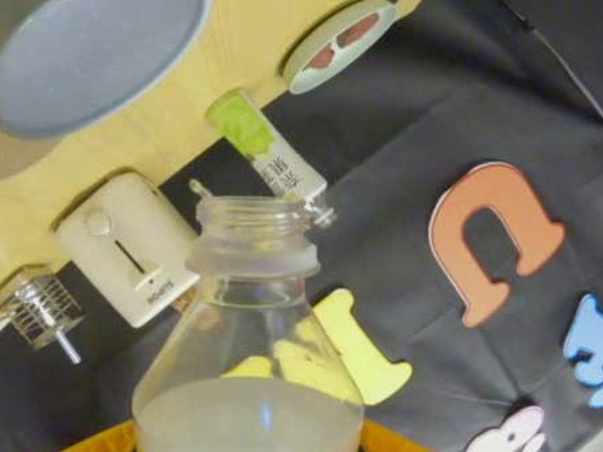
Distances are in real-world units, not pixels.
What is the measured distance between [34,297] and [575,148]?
3.706 ft

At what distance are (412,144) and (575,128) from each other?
0.452 m

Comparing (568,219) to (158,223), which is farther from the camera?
(568,219)

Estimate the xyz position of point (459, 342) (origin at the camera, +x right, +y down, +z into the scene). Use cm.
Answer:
(34.8, 28.1, 86.4)

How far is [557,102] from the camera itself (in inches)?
32.81

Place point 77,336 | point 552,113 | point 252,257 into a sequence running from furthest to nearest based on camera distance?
point 552,113 > point 77,336 > point 252,257

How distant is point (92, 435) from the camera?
0.729 m

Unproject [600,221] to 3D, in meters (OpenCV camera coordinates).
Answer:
(0.755, -0.025, 0.893)

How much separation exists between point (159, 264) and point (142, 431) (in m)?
0.412

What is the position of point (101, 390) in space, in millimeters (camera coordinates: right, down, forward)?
(-387, 372, 730)

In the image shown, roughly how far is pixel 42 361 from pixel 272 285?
32.72 inches

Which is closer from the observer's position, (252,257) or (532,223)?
(252,257)

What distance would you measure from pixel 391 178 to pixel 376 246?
0.149m

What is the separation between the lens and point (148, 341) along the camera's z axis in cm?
74.3

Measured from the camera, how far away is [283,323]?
103mm

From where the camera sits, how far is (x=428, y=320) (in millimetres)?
844

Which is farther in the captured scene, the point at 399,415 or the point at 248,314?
the point at 399,415

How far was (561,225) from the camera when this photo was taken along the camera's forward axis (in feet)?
2.871

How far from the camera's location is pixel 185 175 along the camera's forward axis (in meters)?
0.735

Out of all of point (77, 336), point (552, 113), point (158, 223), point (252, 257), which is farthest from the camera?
point (552, 113)

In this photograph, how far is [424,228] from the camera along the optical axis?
2.687ft

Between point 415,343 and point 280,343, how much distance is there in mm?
820

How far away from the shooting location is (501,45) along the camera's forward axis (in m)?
0.799
